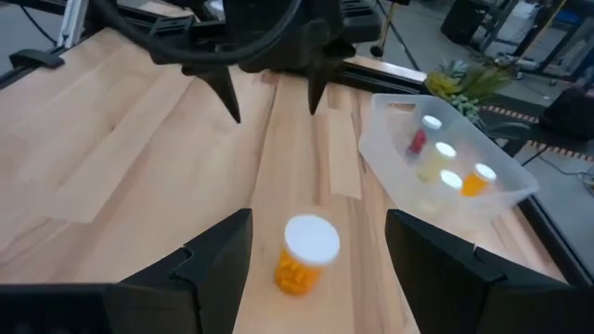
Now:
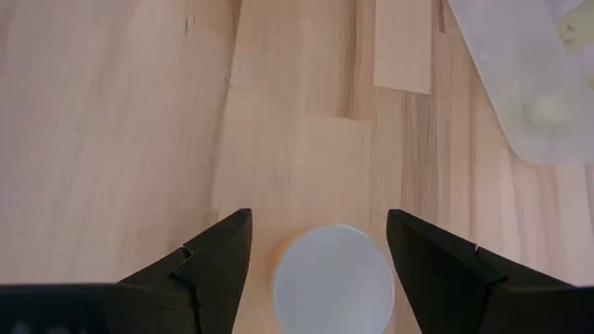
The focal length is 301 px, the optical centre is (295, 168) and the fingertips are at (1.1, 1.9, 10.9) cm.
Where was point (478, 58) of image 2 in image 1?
[385, 185]
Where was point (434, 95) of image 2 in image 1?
[364, 201]
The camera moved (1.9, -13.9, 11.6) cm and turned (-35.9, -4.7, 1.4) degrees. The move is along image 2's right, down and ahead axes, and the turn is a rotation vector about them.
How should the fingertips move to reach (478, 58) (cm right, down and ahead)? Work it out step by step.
Match in image 1: (385, 185)
Lens distortion: small
Without the rotation = (385, 185) rotated by (35.9, 4.7, -1.4) degrees = (432, -32)
Shift in y = -32 - 58 = -90 px
Pixels from centre = -32 - 168 = -200 px
Depth = (focal length * move down - pixels from centre * move ahead) / shift = (301 * (-13.9) - (-200) * 11.6) / (-90) = (-4183.9 - (-2320)) / (-90) = -1863.9 / (-90) = 20.7 cm
Right of the camera = (x - centre x) * depth / focal length = (478 - 295) * 20.7 / 301 = 12.6 cm
Down from the camera = (y - centre y) * depth / focal length = (58 - 168) * 20.7 / 301 = -7.6 cm
From the fingertips = (right, down, depth) - fingertips = (12.6, -7.6, 20.7) - (1.1, 1.9, 10.9) = (11.5, -9.5, 9.8) cm
Between the fingers? no
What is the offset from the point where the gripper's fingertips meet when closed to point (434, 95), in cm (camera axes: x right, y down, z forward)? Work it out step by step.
Match in image 1: (364, 201)
Lens distortion: small
Without the rotation = (364, 201) rotated by (35.9, 4.7, -1.4) degrees = (402, -8)
Shift in y = -8 - 95 = -103 px
Pixels from centre = -8 - 168 = -176 px
Depth = (focal length * move down - pixels from centre * move ahead) / shift = (301 * (-13.9) - (-176) * 11.6) / (-103) = (-4183.9 - (-2041.6)) / (-103) = -2142.3 / (-103) = 20.8 cm
Right of the camera = (x - centre x) * depth / focal length = (434 - 295) * 20.8 / 301 = 9.6 cm
Down from the camera = (y - centre y) * depth / focal length = (95 - 168) * 20.8 / 301 = -5.0 cm
From the fingertips = (right, down, depth) - fingertips = (9.6, -5.0, 20.8) - (1.1, 1.9, 10.9) = (8.5, -6.9, 9.9) cm
Between the fingers? no
